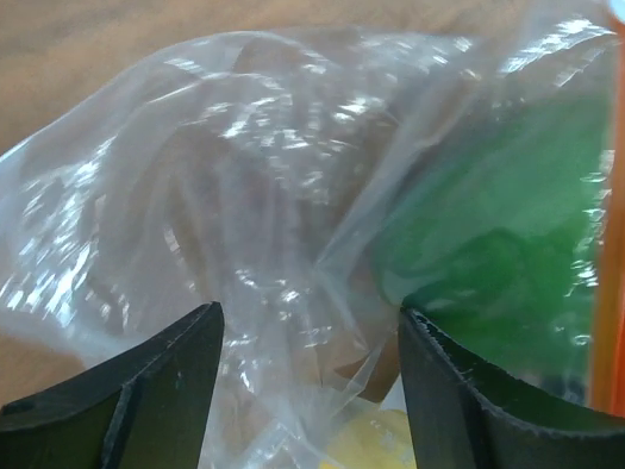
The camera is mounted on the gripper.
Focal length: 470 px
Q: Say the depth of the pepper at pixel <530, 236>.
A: approximately 13.7 cm
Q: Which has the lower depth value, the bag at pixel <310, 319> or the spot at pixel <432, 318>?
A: the spot at pixel <432, 318>
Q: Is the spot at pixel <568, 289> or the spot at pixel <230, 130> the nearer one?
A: the spot at pixel <568, 289>
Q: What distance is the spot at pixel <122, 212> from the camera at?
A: approximately 17.0 cm
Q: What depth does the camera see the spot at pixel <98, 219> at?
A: approximately 17.1 cm
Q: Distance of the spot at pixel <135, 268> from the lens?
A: approximately 17.6 cm
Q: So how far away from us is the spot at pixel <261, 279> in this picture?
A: approximately 17.8 cm
